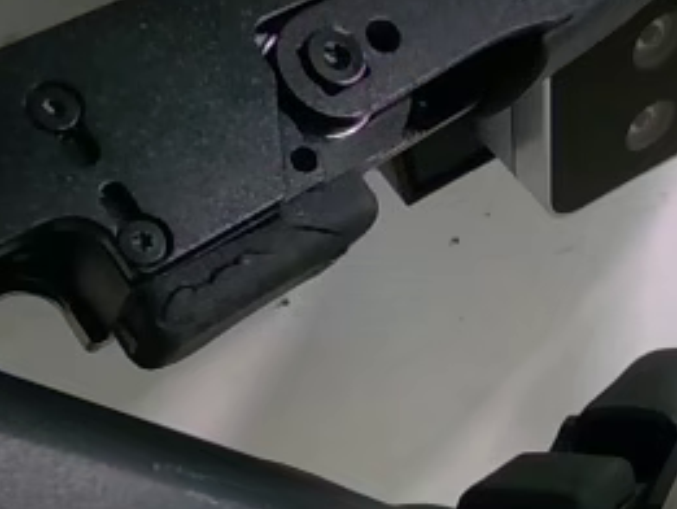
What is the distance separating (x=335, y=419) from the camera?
294mm

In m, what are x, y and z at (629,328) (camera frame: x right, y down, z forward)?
(0.102, 0.026, 0.350)

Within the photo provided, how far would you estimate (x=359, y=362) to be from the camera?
0.916 feet

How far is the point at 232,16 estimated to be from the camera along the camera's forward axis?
9.0 centimetres

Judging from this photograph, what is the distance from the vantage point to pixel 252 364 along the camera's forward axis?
257 mm

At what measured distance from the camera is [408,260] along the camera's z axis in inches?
10.18

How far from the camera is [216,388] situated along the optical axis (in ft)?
0.840

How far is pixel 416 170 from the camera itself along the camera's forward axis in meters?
0.172

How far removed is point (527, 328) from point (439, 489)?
0.271 ft

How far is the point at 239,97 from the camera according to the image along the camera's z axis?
0.291ft

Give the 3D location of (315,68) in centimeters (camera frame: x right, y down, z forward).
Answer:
(-0.2, -1.6, 9.0)

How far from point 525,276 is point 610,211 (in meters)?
0.031

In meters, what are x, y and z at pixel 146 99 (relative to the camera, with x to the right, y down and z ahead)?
(-0.015, -0.012, 0.085)

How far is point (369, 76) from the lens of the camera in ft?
0.303
